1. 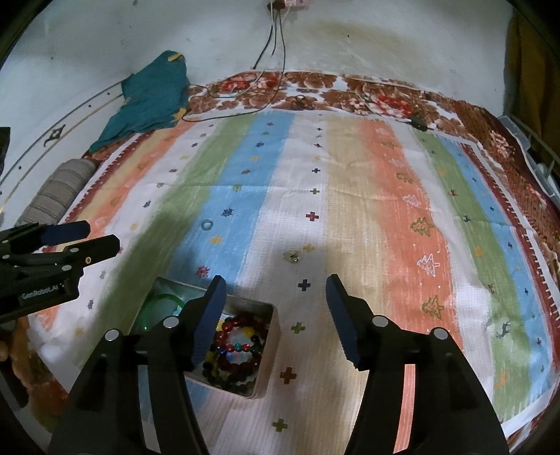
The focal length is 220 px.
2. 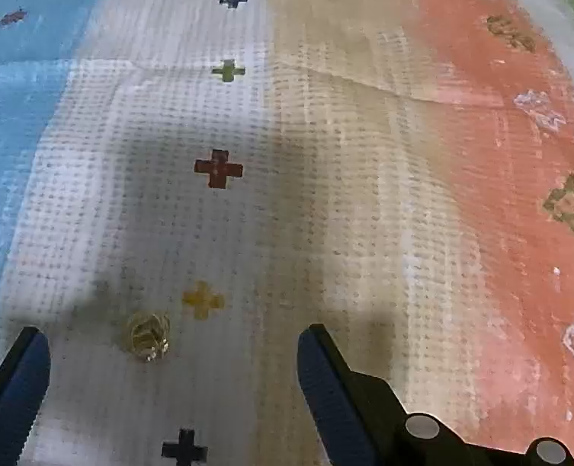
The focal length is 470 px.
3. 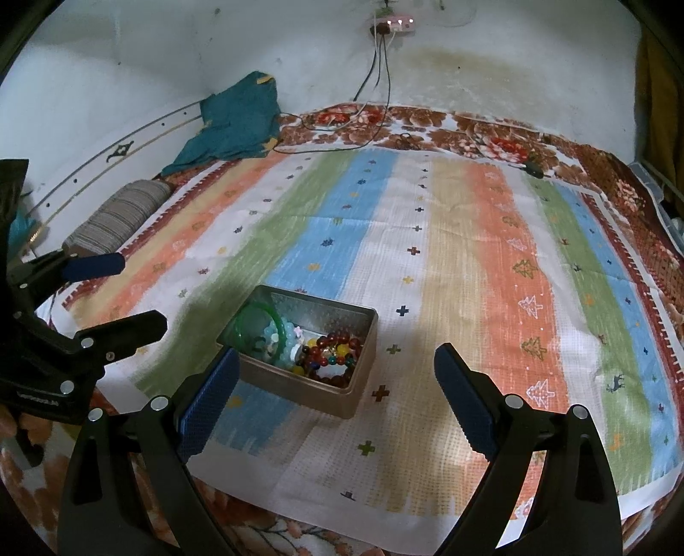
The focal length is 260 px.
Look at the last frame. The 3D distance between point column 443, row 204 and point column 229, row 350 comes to 489 mm.
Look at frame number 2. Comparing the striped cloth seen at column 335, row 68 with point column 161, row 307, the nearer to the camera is point column 161, row 307.
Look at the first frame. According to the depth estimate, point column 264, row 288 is 264 mm from the camera.
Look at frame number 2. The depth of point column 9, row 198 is 179 mm.
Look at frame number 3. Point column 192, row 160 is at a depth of 799 mm.
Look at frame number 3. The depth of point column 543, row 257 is 358 mm.
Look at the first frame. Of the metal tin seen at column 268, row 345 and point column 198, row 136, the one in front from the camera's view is the metal tin seen at column 268, row 345.
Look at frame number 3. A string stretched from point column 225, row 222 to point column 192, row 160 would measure 540 mm.
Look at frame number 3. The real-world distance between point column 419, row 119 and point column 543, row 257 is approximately 725 mm.
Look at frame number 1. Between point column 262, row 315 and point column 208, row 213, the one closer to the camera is point column 262, row 315.
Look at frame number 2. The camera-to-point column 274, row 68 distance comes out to 225 mm.
